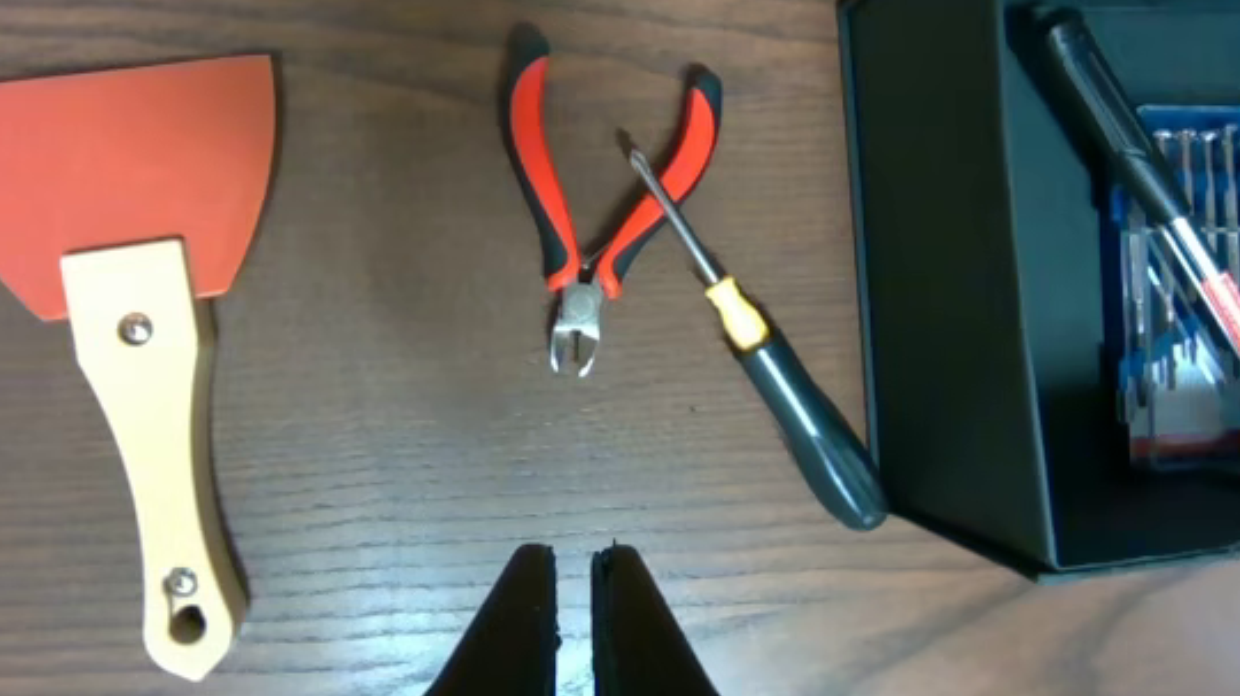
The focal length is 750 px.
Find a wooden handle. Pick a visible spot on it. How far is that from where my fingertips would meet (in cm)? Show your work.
Where the fingertips would meet: at (575, 584), depth ≈ 9.5 cm
Wooden handle: at (141, 320), depth ≈ 22.0 cm
Ahead = object depth - fingertip depth = 22.0 - 9.5 = 12.5 cm
Right of the fingertips ≈ -13.0 cm
Down from the fingertips ≈ -3.4 cm
Total distance = √(ahead² + right² + down²) = √(12.5² + (-13.0)² + (-3.4)²) = 18.4 cm
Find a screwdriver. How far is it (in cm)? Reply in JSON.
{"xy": [830, 453], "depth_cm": 24.3}
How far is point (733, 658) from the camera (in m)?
0.257
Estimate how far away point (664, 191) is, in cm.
25.1
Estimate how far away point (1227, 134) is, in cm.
28.5
